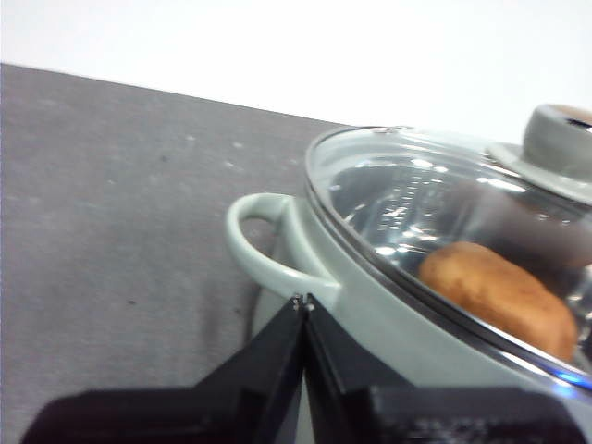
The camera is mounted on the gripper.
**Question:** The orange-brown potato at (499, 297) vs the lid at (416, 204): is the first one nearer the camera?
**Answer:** yes

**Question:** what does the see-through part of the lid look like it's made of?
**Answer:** clear glass or plastic

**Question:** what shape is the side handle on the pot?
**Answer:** It's a rounded loop sticking out from the side.

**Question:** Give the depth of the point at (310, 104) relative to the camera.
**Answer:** 80.1cm

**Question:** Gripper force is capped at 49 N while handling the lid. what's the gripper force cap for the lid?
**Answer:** 49 N

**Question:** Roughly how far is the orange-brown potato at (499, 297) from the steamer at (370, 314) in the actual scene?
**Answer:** 11.7cm

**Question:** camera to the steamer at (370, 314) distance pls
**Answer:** 16.0cm

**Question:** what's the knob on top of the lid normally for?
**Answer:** lifting the lid

